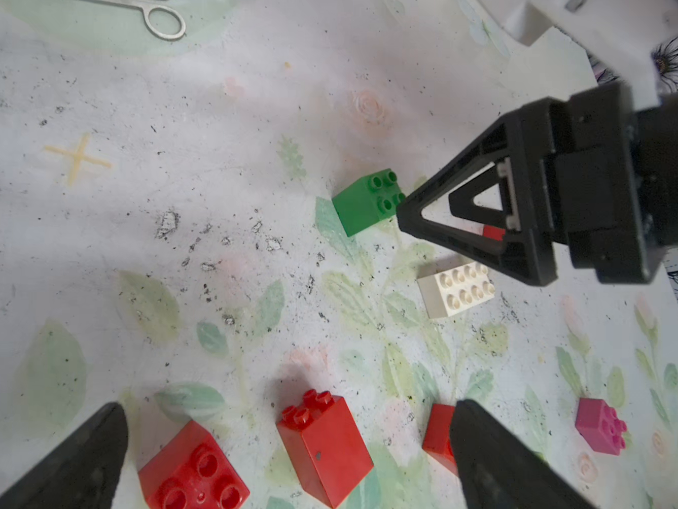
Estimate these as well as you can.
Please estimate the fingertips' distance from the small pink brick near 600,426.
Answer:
about 36.8 centimeters
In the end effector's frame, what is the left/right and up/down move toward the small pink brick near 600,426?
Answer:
27.7 centimeters to the right and 20.0 centimeters down
